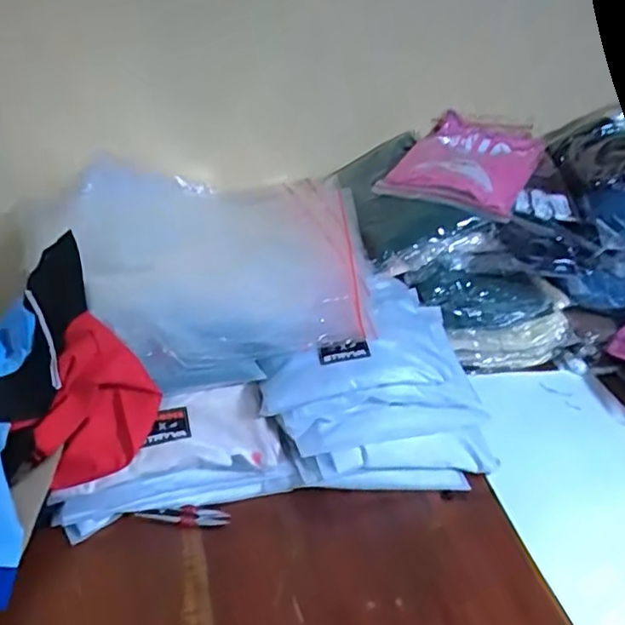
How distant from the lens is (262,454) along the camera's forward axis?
2.205 ft

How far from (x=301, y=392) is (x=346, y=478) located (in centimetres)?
11.0

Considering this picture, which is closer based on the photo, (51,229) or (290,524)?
(290,524)

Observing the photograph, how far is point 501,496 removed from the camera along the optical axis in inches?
28.68

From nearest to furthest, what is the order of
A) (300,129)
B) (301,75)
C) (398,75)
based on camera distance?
(301,75)
(300,129)
(398,75)

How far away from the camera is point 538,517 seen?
71.1cm

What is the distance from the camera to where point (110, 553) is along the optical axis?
607 millimetres

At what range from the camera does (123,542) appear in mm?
617

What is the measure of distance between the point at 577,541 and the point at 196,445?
437mm

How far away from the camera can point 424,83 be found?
1641mm

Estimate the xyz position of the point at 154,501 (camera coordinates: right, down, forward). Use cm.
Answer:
(-16.4, 19.7, 64.0)

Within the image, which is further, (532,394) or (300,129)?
(300,129)

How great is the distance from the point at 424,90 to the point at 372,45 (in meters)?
0.33

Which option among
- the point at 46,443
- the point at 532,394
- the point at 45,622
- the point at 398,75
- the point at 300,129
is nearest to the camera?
the point at 45,622

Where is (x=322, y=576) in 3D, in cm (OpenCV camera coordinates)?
(1.1, 28.5, 66.3)

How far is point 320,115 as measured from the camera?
1.38 m

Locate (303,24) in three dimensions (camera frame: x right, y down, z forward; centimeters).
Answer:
(-1.6, -53.2, 113.4)

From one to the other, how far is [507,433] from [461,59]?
1.20 metres

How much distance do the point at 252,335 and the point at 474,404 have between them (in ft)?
0.90

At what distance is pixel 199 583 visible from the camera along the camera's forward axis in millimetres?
585

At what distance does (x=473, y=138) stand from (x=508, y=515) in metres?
0.59

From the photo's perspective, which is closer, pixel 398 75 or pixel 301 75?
pixel 301 75

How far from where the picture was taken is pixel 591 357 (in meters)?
0.95
